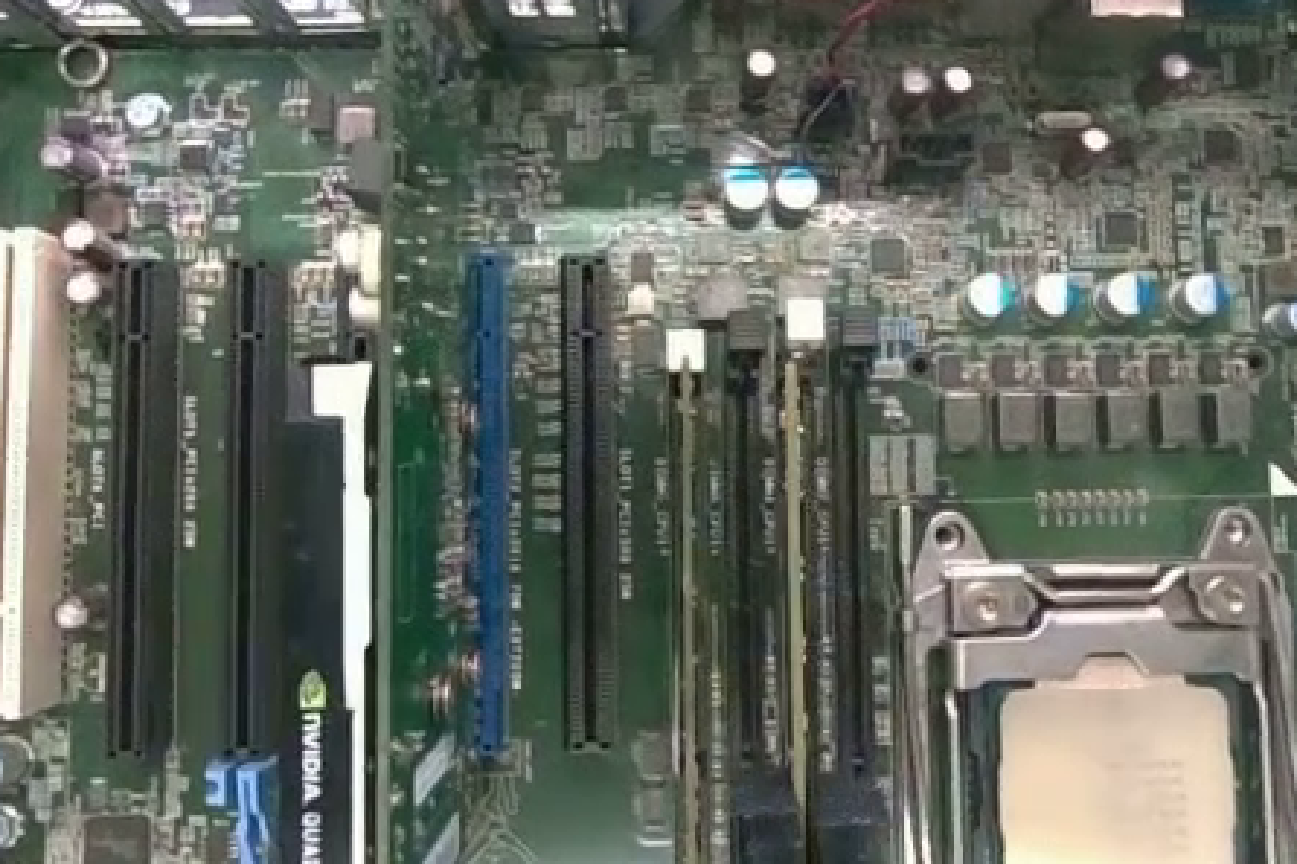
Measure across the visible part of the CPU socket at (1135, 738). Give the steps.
True size ~ 7.5 cm
Edges: (900, 738), (1295, 738)
Size in the image = 1295 - 900 = 395 px
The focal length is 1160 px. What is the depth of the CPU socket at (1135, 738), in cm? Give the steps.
Distance = focal length * true size / size in the image = 1160 * 7.5 / 395 = 22.0 cm
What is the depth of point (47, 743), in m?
0.209
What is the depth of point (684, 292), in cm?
22.0
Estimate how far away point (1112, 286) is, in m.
0.216
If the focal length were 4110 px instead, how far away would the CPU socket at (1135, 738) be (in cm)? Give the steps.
Distance = focal length * true size / size in the image = 4110 * 7.5 / 395 = 78.0 cm
